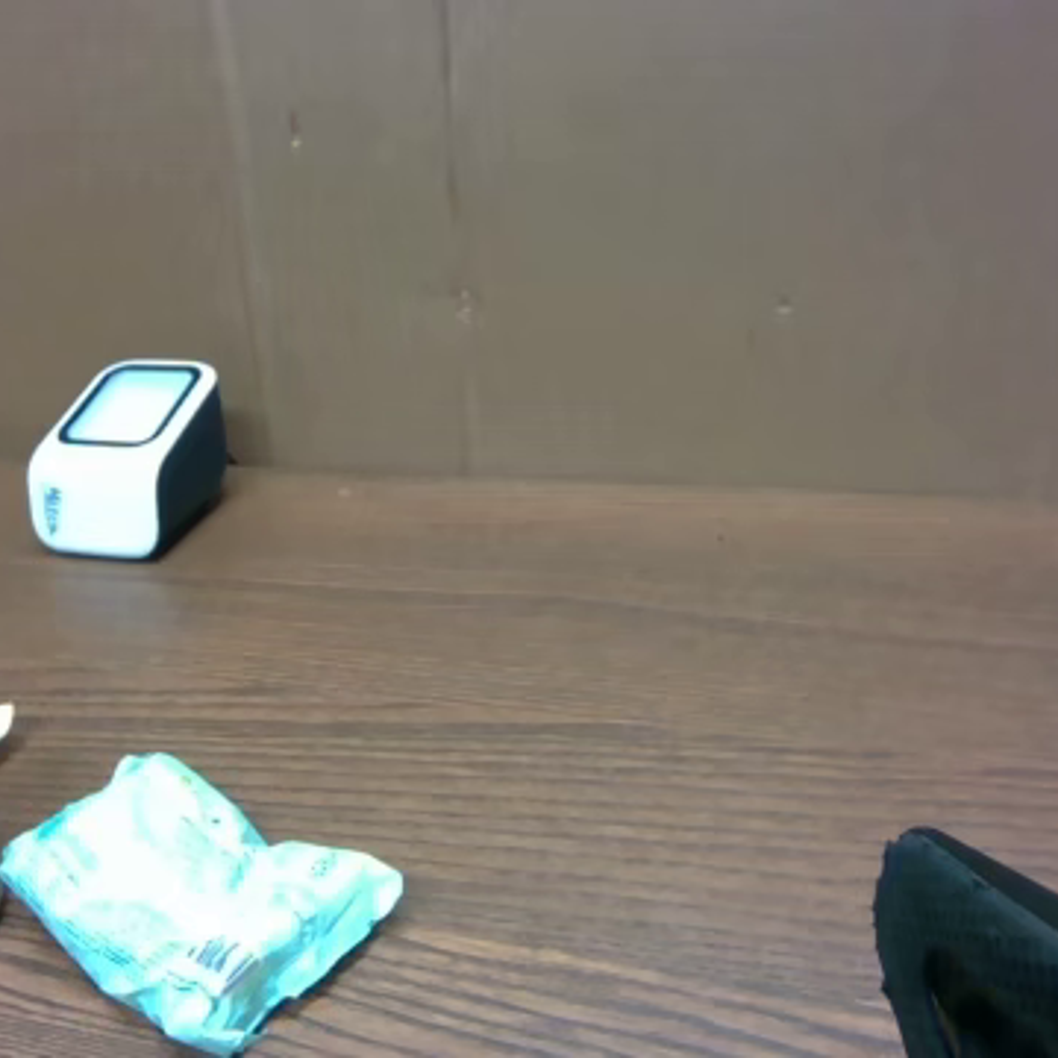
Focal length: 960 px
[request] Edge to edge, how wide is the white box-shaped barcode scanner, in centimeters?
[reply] 11.7
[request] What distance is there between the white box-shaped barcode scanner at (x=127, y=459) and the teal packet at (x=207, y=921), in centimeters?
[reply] 32.5
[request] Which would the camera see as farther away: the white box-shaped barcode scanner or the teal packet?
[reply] white box-shaped barcode scanner
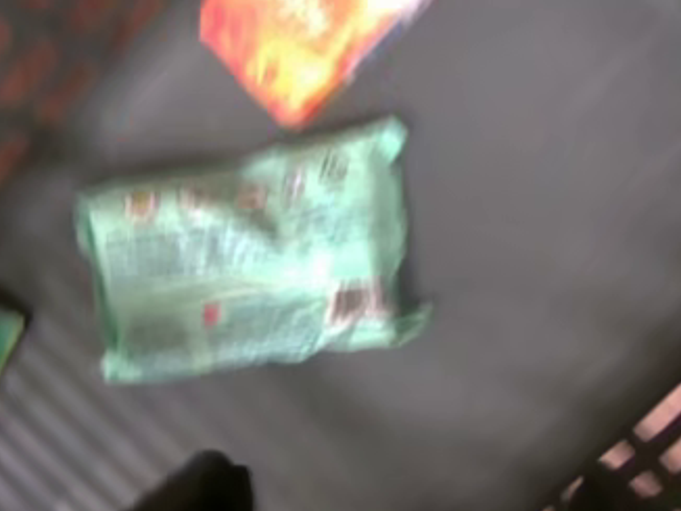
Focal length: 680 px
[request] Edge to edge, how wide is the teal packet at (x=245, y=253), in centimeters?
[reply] 7.6
